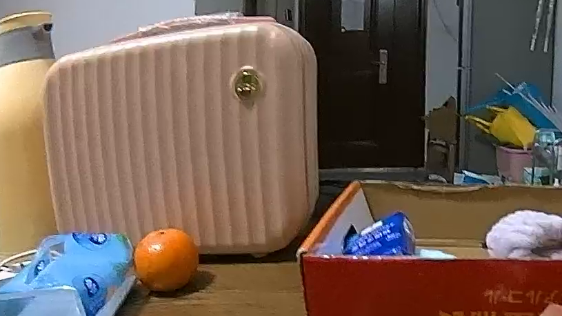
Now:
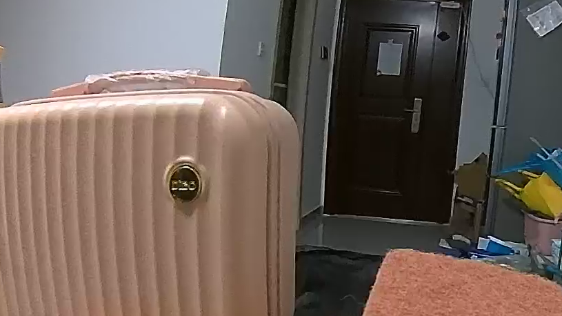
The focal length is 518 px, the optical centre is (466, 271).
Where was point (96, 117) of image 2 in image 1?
[170, 47]
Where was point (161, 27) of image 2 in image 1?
[133, 6]
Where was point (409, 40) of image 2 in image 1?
out of view
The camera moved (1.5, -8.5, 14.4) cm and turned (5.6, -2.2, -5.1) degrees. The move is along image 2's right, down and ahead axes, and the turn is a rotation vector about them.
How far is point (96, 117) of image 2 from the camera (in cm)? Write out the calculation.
Match in image 1: (170, 47)
Lens distortion: too large to triangulate
Depth by eye ≈ 28.1 cm
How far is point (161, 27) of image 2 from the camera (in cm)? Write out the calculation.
Match in image 1: (133, 6)
Lens distortion: too large to triangulate
Depth by eye ≈ 213.2 cm
